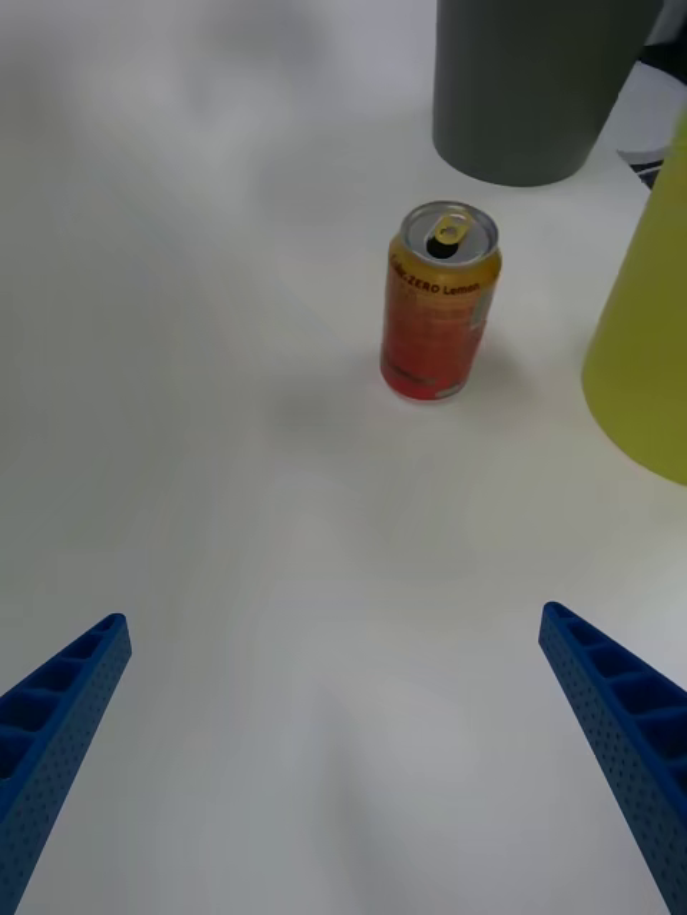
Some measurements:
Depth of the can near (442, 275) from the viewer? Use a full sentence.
The can near (442, 275) has a depth from the camera of 30.4 cm.
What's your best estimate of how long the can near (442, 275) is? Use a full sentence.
From one end to the other, the can near (442, 275) is roughly 12.8 cm.
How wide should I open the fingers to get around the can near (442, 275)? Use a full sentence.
The can near (442, 275) measures 5.9 cm across.
